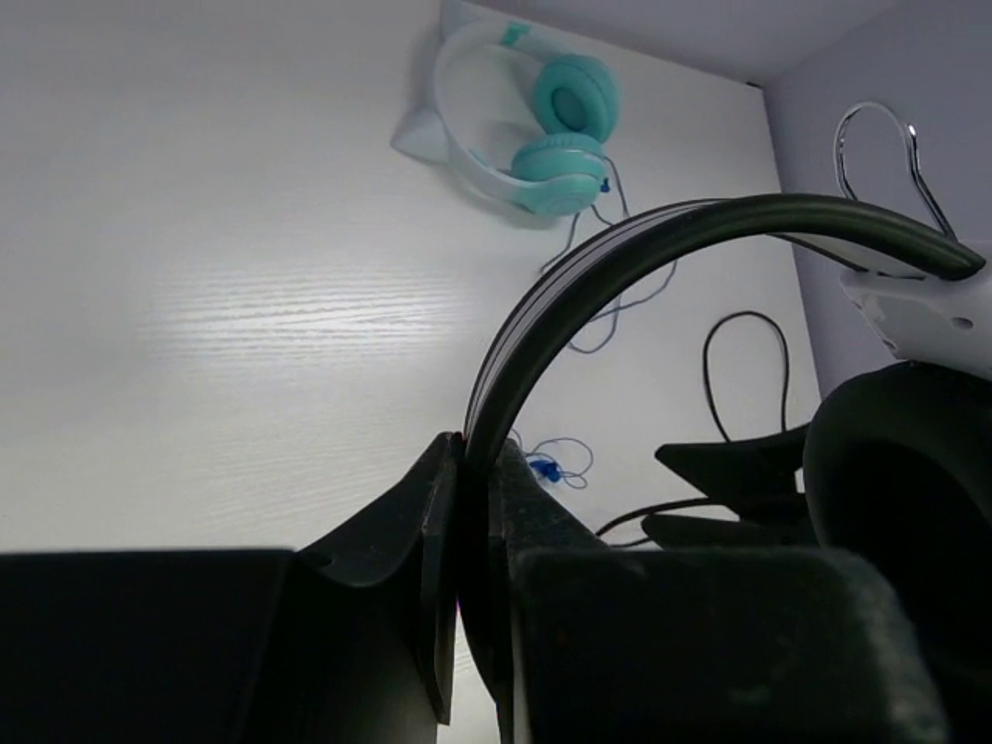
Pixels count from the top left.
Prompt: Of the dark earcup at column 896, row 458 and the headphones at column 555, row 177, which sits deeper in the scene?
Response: The headphones is more distant.

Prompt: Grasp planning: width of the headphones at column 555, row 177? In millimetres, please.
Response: I'd say 167 mm.

